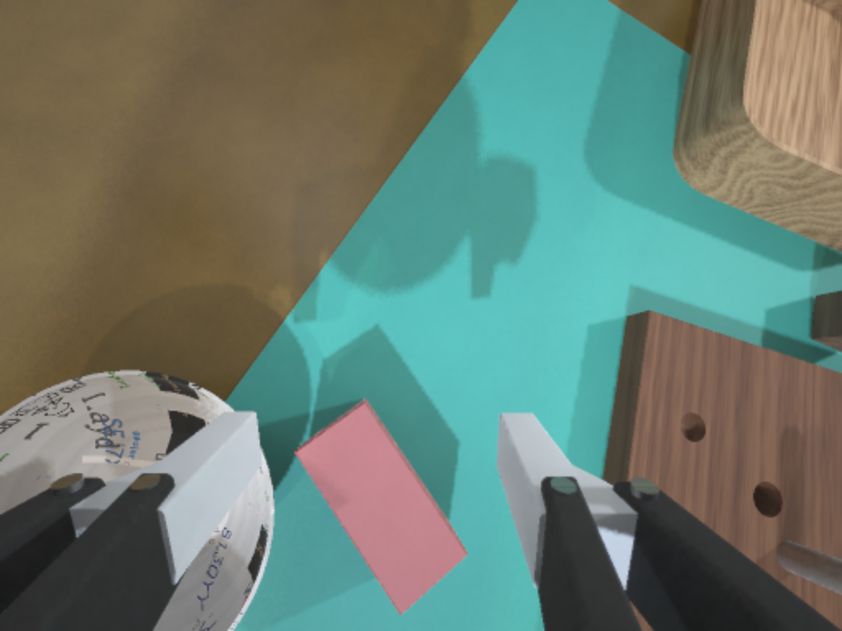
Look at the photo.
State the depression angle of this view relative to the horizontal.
76 deg
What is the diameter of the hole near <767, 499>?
15 millimeters
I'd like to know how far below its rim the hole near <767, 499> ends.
9 millimeters
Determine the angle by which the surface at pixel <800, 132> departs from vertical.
90 deg
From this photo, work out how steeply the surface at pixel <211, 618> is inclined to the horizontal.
57 deg
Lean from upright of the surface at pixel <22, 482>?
39 deg
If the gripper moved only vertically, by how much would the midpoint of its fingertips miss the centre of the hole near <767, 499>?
178 millimeters
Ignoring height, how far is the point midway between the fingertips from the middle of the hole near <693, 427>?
142 millimeters
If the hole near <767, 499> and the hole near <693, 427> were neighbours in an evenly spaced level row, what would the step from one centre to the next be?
45 millimeters
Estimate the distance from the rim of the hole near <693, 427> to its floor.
5 millimeters
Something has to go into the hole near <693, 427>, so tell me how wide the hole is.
13 millimeters
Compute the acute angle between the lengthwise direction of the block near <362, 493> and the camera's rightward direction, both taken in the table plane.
54 deg
